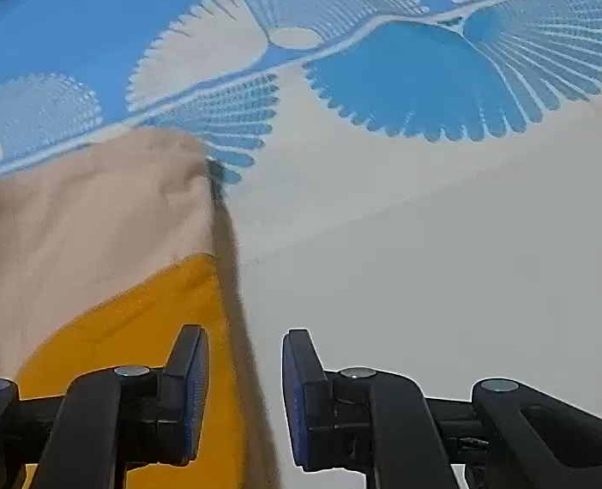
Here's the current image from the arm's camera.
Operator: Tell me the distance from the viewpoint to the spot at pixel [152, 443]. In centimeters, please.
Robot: 9.3 cm
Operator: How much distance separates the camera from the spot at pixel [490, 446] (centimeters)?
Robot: 8.3 cm
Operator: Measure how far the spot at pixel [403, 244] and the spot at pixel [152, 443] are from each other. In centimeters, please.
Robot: 28.4 cm
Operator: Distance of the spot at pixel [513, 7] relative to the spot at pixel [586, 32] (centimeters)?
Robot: 7.0 cm
